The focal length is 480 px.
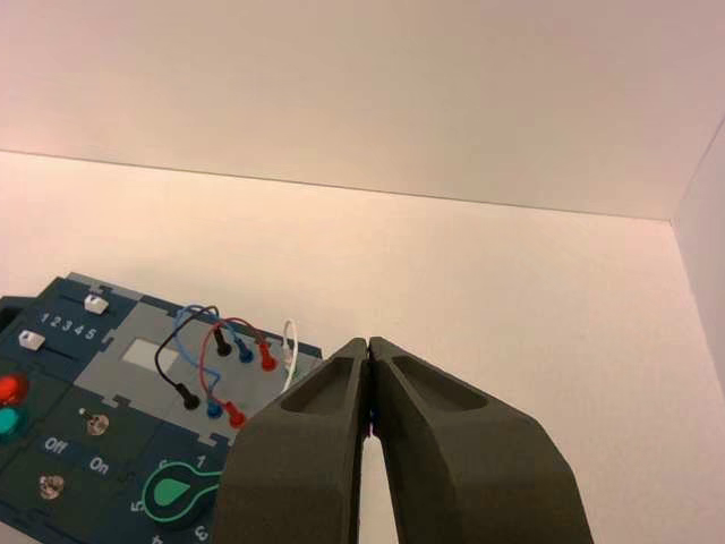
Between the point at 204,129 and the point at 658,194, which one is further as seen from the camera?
the point at 204,129

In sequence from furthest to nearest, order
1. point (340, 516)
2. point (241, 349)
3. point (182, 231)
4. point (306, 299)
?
point (182, 231) > point (306, 299) > point (241, 349) > point (340, 516)

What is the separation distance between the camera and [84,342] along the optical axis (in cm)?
44.5

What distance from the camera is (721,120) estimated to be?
1.784ft

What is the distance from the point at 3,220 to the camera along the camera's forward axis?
2.265ft

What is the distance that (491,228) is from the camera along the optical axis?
2.137ft

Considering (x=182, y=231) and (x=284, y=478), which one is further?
(x=182, y=231)

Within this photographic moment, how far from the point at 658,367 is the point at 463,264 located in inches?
9.18

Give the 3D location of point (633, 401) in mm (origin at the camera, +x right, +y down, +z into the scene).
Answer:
(268, 129, 487)

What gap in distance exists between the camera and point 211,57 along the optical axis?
606mm

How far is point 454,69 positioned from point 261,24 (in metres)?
0.235

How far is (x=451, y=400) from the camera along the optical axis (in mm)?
95

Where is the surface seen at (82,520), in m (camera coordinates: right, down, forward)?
(-0.205, 0.182, 0.342)

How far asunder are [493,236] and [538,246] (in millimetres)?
58

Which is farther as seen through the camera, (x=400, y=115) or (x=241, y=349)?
(x=400, y=115)

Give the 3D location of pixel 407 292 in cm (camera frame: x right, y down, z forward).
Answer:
(5.3, 2.5, 58.4)

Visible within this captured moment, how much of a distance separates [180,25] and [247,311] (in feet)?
1.196

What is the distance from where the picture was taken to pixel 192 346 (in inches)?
17.35

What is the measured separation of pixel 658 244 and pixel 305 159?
18.96 inches

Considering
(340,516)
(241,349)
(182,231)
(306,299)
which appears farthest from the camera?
(182,231)

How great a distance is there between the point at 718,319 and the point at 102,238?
75.5 centimetres

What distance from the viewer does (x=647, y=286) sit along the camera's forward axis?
0.581 m

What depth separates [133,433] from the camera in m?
0.385
